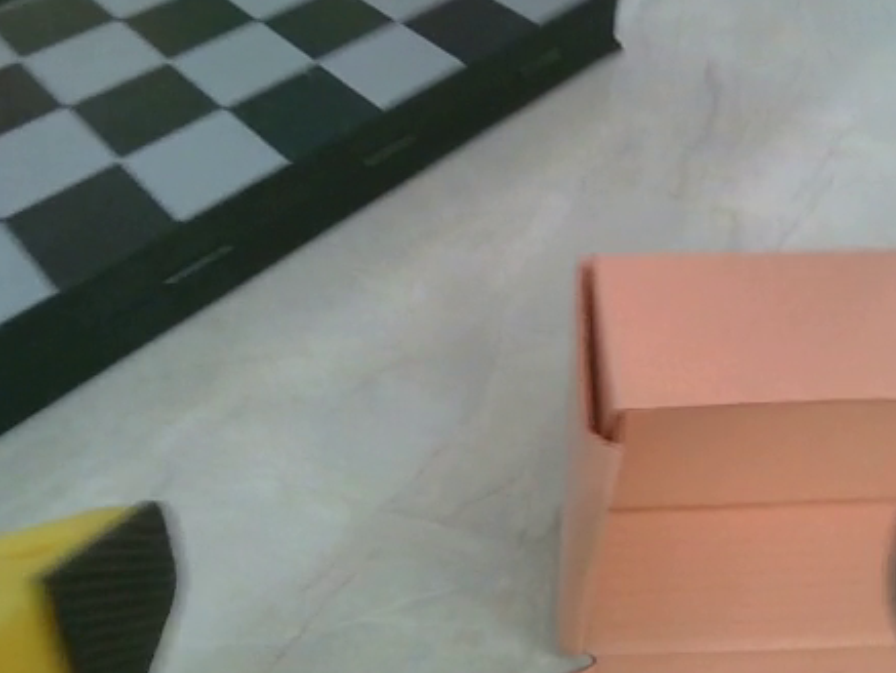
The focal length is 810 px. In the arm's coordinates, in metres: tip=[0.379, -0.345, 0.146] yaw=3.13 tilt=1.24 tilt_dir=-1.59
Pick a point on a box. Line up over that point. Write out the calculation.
Box: pixel (769, 403)
Spot straight below the gripper: below the image
Gap right in the image ~ 0.040 m
Gap up in the image ~ 0.034 m
Image right, in the arm's axes = (cos(yaw), sin(yaw)) = (cos(3.13), sin(3.13)) = (-1.000, 0.012)
Image up, in the arm's axes = (-sin(yaw), cos(yaw)) = (-0.012, -1.000)
Move = gap right * image right + gap up * image up = 0.040 * (-1.000, 0.012) + 0.034 * (-0.012, -1.000) = (-0.040, -0.034) m
Goal = tip + move = (0.379, -0.345) + (-0.040, -0.034) = (0.339, -0.379) m
Length of the move = sqrt((-0.040)**2 + (-0.034)**2) = 0.052 m
Lined up before the move (within 0.02 m)? 0.052 >= 0.02, so no
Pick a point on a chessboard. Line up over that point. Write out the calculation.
Chessboard: pixel (117, 122)
Spot straight below the gripper: below the image
Gap right in the image ~ -0.141 m
Gap up in the image ~ 0.187 m
Image right, in the arm's axes = (cos(yaw), sin(yaw)) = (cos(3.13), sin(3.13)) = (-1.000, 0.012)
Image up, in the arm's axes = (-sin(yaw), cos(yaw)) = (-0.012, -1.000)
Move = gap right * image right + gap up * image up = -0.141 * (-1.000, 0.012) + 0.187 * (-0.012, -1.000) = (0.139, -0.189) m
Goal = tip + move = (0.379, -0.345) + (0.139, -0.189) = (0.518, -0.534) m
Length of the move = sqrt(0.139**2 + (-0.189)**2) = 0.235 m
Lined up before the move (within 0.02 m)? 0.235 >= 0.02, so no
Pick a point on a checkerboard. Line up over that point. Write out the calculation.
Checkerboard: pixel (62, 126)
Spot straight below the gripper: below the image
Gap right in the image ~ -0.160 m
Gap up in the image ~ 0.184 m
Image right, in the arm's axes = (cos(yaw), sin(yaw)) = (cos(3.13), sin(3.13)) = (-1.000, 0.012)
Image up, in the arm's axes = (-sin(yaw), cos(yaw)) = (-0.012, -1.000)
Move = gap right * image right + gap up * image up = -0.160 * (-1.000, 0.012) + 0.184 * (-0.012, -1.000) = (0.158, -0.186) m
Goal = tip + move = (0.379, -0.345) + (0.158, -0.186) = (0.537, -0.531) m
Length of the move = sqrt(0.158**2 + (-0.186)**2) = 0.244 m
Lined up before the move (within 0.02 m)? 0.244 >= 0.02, so no
